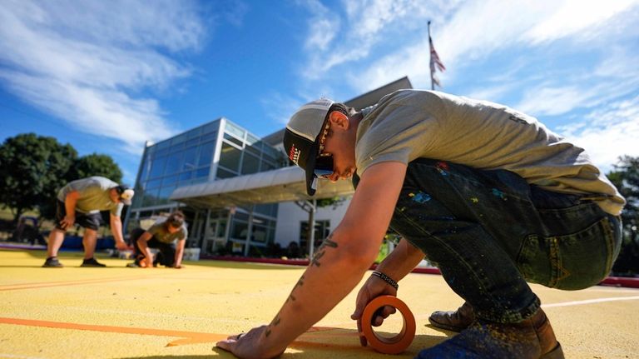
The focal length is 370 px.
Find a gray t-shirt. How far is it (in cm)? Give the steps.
Location: (478, 142)
Opposite edges: (363, 112), (622, 197)
Apparent size = sqrt((622 - 363)**2 + (197 - 112)**2) = 273 px
Physical size ~ 61.2 cm
Distance = focal length * physical size / apparent size = 370 * 61.2 / 273 = 82.9 cm
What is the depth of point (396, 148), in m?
0.720
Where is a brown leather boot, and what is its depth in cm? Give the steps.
Location: (453, 318)
Opposite edges: (428, 321), (474, 315)
Apparent size = sqrt((474 - 428)**2 + (321 - 315)**2) = 46 px
Physical size ~ 13.8 cm
Distance = focal length * physical size / apparent size = 370 * 13.8 / 46 = 111.0 cm
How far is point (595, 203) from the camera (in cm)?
82.0
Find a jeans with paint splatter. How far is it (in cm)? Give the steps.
Location: (502, 236)
Opposite edges: (396, 206), (611, 267)
Apparent size = sqrt((611 - 396)**2 + (267 - 206)**2) = 223 px
Physical size ~ 48.7 cm
Distance = focal length * physical size / apparent size = 370 * 48.7 / 223 = 80.8 cm
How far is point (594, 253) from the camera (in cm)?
81.4
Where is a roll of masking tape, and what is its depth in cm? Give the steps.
Location: (383, 341)
Opposite edges: (372, 300), (403, 351)
Apparent size = sqrt((403 - 372)**2 + (351 - 300)**2) = 60 px
Physical size ~ 13.6 cm
Distance = focal length * physical size / apparent size = 370 * 13.6 / 60 = 83.9 cm
